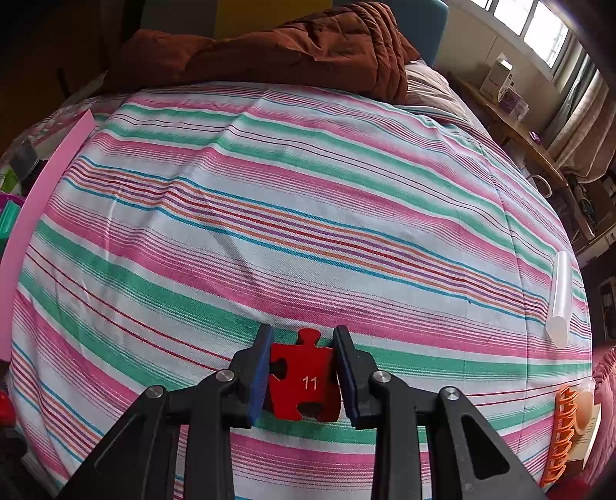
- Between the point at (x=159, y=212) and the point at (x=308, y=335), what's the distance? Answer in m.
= 0.125
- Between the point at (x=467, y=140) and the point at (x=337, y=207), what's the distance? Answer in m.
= 0.306
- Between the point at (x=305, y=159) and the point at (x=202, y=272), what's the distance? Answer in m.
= 0.122
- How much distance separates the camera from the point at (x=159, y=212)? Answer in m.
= 0.137
